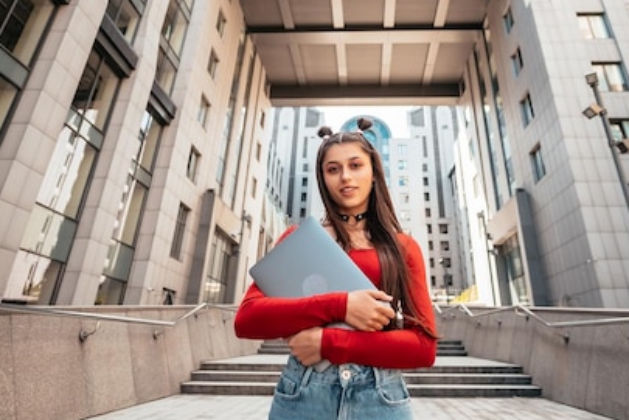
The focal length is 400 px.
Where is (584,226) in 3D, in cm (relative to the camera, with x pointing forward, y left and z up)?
(1452, -1041, -60)

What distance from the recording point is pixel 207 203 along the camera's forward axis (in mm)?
20961

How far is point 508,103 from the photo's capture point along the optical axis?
2125cm

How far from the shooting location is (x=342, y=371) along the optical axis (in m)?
1.52

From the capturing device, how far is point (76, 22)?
38.1ft

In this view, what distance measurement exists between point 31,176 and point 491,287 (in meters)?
23.2

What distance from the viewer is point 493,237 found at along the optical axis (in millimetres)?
24073

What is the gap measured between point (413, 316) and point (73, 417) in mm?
5555

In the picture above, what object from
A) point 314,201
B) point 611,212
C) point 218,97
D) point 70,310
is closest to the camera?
point 70,310

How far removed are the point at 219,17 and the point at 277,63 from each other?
811cm

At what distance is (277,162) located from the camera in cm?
5279

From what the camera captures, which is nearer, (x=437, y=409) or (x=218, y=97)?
(x=437, y=409)

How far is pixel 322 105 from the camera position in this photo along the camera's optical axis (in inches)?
1326

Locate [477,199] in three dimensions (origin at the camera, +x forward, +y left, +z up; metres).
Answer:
(28.92, -12.30, 0.83)

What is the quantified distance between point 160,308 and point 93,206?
653 cm

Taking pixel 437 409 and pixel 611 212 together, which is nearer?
pixel 437 409

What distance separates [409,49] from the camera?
92.1 ft

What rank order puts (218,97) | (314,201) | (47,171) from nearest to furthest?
(47,171) < (218,97) < (314,201)

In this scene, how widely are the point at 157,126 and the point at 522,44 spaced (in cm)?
1797

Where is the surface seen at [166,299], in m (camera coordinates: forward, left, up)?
(17.75, 5.99, -3.59)

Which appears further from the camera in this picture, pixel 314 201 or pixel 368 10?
pixel 314 201

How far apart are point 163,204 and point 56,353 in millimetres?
12096

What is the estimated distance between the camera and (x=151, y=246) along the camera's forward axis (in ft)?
53.3
